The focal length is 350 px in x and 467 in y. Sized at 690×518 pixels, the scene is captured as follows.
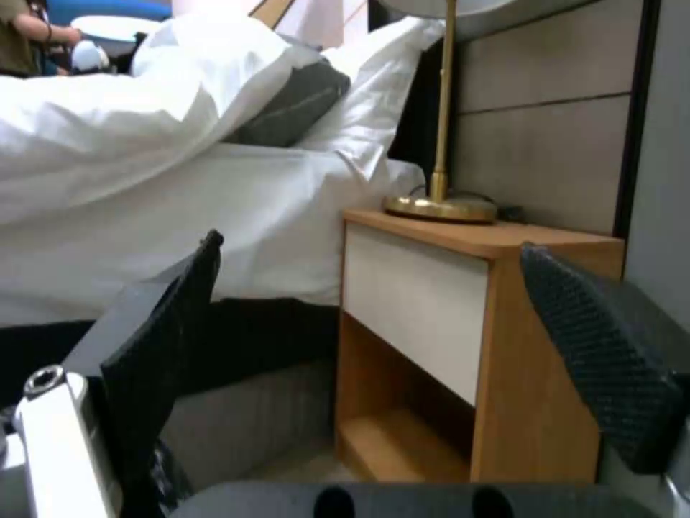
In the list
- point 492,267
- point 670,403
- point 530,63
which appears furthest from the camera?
point 530,63

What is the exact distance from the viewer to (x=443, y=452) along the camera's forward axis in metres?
0.724

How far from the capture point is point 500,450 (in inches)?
18.22

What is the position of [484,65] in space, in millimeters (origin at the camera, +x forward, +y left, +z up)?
(795, -314, 329)

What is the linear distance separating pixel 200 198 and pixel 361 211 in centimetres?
28.9

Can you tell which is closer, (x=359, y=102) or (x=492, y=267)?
(x=492, y=267)

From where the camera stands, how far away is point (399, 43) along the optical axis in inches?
32.19

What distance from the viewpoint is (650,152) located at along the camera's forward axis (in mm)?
562

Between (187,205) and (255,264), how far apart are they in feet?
0.426

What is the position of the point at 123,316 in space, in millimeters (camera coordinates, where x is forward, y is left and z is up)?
(86, 55, -11)

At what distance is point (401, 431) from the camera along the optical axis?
775 millimetres

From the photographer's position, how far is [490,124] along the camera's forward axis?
0.790 m

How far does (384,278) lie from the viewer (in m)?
0.606

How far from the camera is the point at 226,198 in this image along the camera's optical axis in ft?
1.918

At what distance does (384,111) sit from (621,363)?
0.782 metres

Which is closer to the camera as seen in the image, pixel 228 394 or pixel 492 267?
pixel 492 267

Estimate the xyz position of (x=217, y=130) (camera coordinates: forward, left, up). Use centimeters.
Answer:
(56.4, 20.8, 15.4)

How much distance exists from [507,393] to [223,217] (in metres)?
0.467

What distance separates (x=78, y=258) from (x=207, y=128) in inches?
8.85

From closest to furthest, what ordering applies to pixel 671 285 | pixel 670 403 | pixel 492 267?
1. pixel 670 403
2. pixel 492 267
3. pixel 671 285

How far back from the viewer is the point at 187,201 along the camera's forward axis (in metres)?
0.547

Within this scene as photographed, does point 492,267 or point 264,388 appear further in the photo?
point 264,388

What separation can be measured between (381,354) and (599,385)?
0.747 metres
